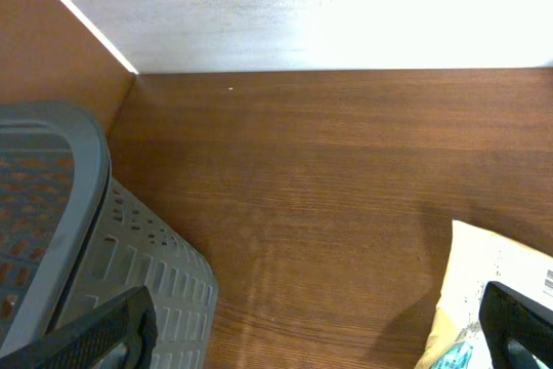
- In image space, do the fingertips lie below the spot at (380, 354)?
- No
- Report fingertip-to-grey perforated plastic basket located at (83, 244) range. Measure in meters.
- About 0.15 metres
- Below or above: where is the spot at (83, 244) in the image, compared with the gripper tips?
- Above
